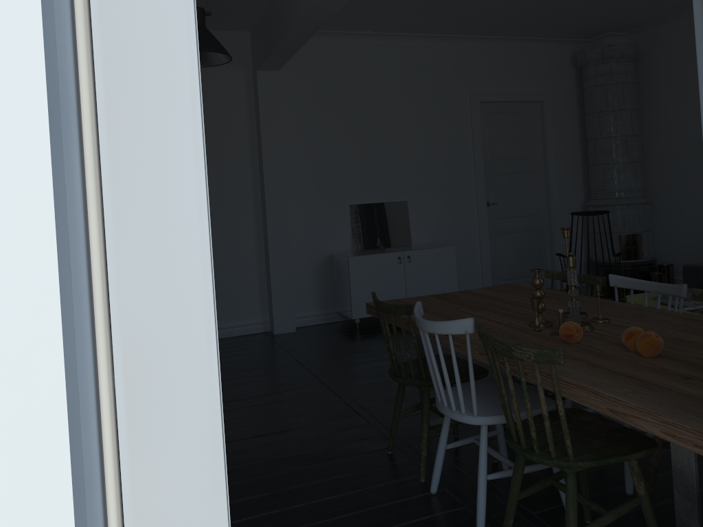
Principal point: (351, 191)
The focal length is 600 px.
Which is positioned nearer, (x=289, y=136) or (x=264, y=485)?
(x=264, y=485)

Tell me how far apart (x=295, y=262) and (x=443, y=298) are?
10.1ft

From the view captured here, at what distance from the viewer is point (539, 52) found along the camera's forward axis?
7520 millimetres

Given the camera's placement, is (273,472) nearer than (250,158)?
Yes

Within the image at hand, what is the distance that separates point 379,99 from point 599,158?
2.80 meters

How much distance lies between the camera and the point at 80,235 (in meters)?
0.25

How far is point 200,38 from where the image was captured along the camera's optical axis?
10.5ft

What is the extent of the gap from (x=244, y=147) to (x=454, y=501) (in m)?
4.31

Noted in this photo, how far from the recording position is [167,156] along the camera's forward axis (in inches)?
11.4

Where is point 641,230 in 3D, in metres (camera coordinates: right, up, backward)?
(3.41, -0.46, -7.10)

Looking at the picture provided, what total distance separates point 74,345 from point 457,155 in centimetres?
702

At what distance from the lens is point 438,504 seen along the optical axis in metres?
2.57

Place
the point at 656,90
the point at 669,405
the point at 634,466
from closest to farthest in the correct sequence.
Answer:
1. the point at 669,405
2. the point at 634,466
3. the point at 656,90

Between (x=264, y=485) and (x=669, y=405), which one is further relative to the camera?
(x=264, y=485)

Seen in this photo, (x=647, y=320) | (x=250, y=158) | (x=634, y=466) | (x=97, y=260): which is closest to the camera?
(x=97, y=260)

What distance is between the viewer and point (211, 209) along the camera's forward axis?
19.9ft

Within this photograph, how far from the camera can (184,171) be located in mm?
291

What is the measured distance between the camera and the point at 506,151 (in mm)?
7374

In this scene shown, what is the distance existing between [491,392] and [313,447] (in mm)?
1135

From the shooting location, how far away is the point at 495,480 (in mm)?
2740

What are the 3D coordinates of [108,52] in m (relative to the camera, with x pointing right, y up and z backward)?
(-0.11, 0.06, -0.28)

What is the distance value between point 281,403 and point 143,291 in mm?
3964

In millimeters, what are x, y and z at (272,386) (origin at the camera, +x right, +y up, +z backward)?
(-572, -1408, -4360)
